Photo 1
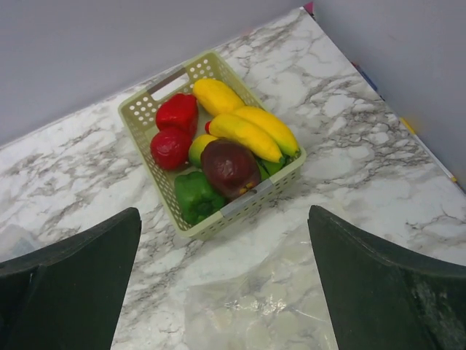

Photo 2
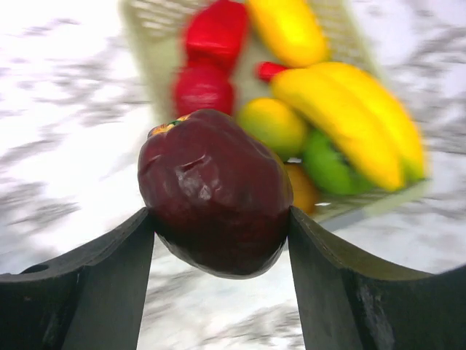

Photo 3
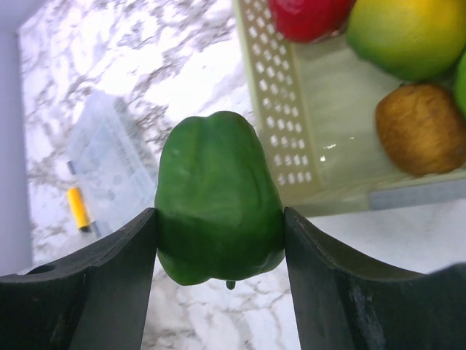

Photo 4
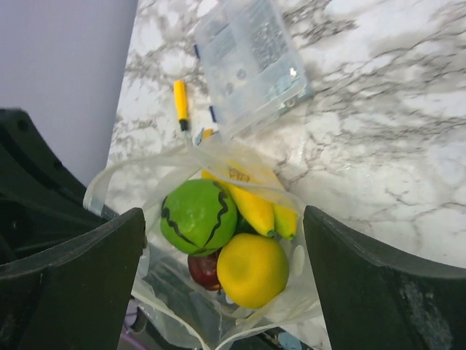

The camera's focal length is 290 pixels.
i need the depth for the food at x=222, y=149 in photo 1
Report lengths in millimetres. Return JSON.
{"answer_mm": 370}

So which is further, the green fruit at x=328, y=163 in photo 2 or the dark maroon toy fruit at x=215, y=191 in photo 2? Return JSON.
{"answer": "green fruit"}

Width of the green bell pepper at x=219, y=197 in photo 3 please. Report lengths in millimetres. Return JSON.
{"answer_mm": 62}

